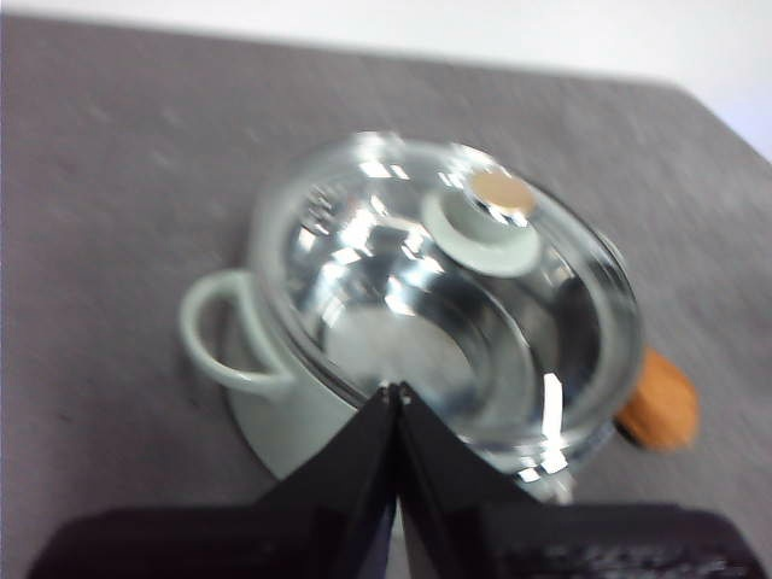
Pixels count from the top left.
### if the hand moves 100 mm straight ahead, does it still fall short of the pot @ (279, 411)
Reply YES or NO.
YES

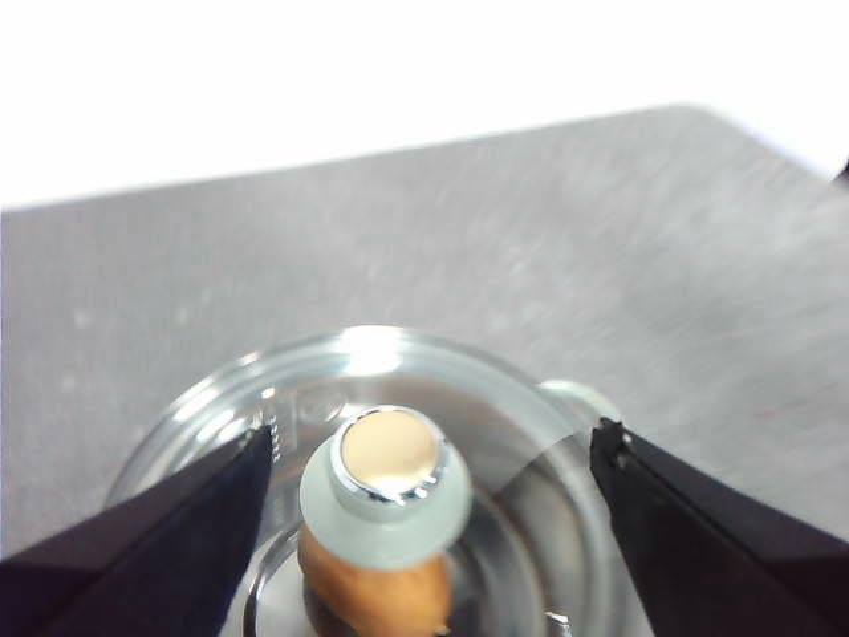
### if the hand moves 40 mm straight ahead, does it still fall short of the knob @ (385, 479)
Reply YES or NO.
YES

